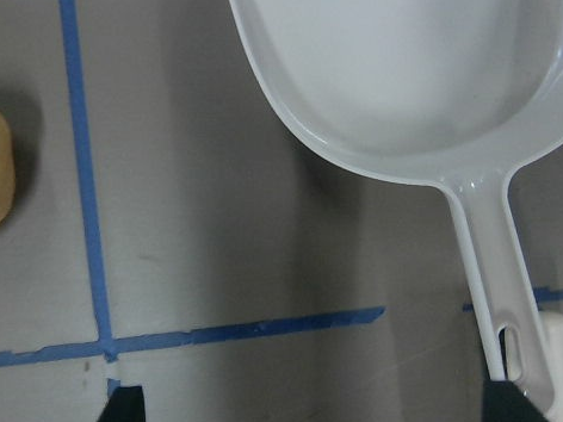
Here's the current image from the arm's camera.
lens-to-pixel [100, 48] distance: 35.2cm.
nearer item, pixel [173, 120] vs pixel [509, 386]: Pixel [509, 386].
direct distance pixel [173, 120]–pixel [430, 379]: 24.4cm.
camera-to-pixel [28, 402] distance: 36.7cm.
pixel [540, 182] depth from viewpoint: 37.5cm.
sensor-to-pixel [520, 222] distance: 37.6cm.
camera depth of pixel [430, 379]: 38.0cm.
